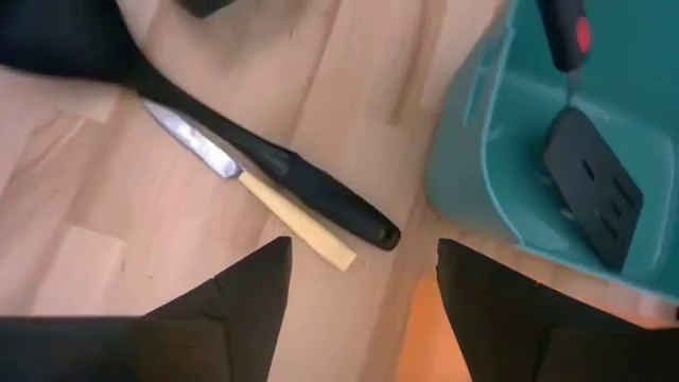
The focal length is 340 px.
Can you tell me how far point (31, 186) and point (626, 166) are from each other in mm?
506

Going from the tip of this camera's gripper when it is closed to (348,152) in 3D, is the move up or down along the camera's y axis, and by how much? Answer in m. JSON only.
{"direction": "up", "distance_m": 0.053}

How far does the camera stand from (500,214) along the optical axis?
0.579 ft

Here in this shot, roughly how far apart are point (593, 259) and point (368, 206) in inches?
8.67

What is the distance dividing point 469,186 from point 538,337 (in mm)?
149

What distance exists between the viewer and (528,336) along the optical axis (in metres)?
0.06

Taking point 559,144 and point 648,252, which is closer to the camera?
point 559,144

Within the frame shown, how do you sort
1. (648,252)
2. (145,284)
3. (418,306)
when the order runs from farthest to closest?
(648,252) > (418,306) > (145,284)

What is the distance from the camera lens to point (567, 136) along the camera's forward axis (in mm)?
272

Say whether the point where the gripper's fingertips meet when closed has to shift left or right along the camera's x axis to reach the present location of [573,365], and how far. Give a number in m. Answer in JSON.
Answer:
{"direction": "right", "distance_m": 0.026}

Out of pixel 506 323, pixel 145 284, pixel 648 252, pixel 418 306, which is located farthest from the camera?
pixel 648 252

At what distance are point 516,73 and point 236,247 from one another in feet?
0.94

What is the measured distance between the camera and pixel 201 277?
26.3 cm

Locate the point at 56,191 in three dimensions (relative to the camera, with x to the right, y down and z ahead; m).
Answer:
(-0.210, -0.002, 0.255)

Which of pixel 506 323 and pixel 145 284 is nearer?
pixel 506 323

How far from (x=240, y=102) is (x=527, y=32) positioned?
0.23m

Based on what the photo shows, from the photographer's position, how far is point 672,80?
0.27 m

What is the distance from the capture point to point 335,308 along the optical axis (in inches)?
10.83

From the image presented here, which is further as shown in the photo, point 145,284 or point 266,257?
point 145,284

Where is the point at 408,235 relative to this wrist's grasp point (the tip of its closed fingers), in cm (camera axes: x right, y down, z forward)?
(5.0, 1.6, 18.0)

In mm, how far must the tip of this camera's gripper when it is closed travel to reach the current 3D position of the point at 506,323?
47

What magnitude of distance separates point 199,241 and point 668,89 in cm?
39.8

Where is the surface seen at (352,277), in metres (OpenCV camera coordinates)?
(0.013, 0.068, 0.280)

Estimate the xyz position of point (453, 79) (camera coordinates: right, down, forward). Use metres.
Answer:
(0.097, -0.096, 0.286)

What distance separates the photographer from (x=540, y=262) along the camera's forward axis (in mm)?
303

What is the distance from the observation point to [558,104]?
31.3 centimetres

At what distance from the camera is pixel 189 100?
10.37 inches
